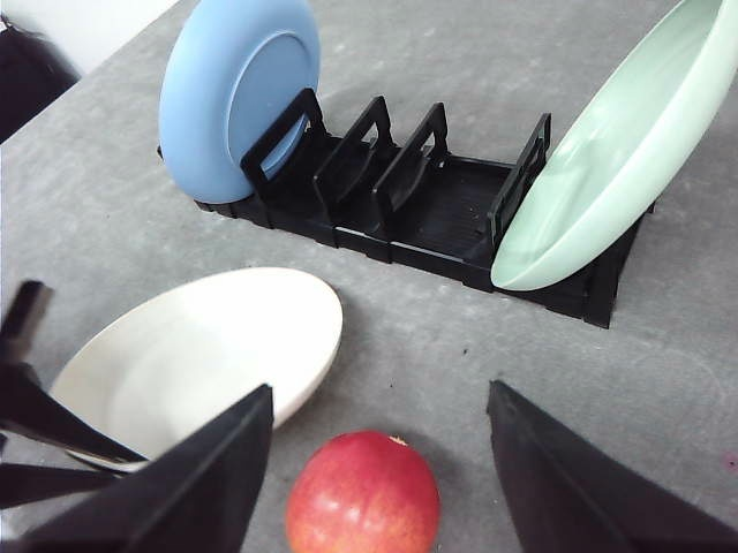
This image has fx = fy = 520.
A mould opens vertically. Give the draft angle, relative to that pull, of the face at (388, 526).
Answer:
~58 degrees.
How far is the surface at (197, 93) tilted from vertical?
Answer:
~2 degrees.
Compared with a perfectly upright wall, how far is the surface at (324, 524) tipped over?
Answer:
~73 degrees.
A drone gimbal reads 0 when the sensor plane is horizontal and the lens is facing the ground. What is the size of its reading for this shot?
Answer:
~41 degrees.
